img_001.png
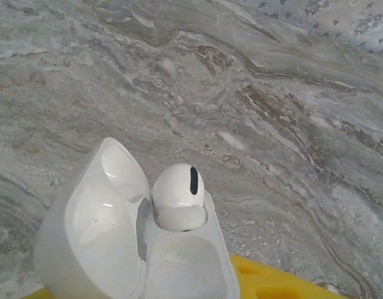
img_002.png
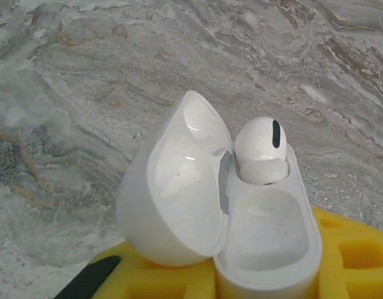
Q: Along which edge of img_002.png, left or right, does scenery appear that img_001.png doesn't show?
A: left
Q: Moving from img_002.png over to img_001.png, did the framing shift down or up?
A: up
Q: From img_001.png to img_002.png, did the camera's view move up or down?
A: down
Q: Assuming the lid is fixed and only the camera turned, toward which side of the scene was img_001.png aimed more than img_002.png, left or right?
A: right
